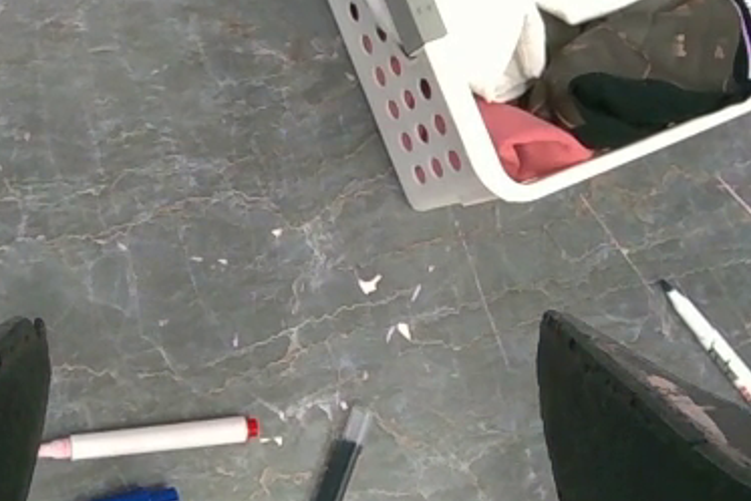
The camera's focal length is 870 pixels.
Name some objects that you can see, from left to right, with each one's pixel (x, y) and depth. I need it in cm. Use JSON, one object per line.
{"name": "white marker", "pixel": [228, 429], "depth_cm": 33.4}
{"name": "pink cloth", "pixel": [530, 147], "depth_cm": 31.9}

